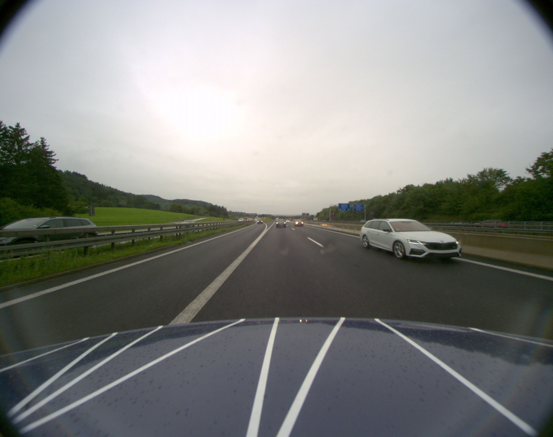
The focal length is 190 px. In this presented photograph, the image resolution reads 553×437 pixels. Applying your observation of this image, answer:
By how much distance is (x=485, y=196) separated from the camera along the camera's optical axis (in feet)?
141

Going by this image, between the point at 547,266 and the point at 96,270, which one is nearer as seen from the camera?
the point at 547,266

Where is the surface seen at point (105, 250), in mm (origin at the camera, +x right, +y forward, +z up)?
(-8251, 9290, -1433)

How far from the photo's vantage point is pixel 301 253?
9.35 metres

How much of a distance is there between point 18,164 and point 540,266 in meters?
63.2

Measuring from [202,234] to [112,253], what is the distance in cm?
1040

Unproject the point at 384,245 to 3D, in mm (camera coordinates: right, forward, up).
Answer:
(4390, 7931, -1011)

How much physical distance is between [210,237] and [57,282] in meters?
13.1

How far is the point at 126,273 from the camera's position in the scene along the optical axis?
6.44 meters

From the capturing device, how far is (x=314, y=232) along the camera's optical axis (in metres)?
22.4

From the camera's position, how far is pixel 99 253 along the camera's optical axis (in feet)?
26.0

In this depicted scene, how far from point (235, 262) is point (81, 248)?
5.72 meters

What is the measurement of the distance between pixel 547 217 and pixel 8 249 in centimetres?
5869

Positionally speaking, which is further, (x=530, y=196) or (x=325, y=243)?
(x=530, y=196)

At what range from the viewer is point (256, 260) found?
317 inches

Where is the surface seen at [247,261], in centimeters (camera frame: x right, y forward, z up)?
(-122, 786, -163)

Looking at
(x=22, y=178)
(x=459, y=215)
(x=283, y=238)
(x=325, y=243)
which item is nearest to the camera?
(x=325, y=243)

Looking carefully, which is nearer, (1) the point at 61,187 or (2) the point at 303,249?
(2) the point at 303,249

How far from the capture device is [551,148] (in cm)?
3577

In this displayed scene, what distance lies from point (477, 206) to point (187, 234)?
201 feet

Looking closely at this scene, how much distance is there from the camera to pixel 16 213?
18.0 m

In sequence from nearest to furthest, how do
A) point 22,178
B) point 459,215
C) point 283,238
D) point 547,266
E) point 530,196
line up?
1. point 547,266
2. point 283,238
3. point 530,196
4. point 22,178
5. point 459,215

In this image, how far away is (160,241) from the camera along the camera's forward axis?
13.2m
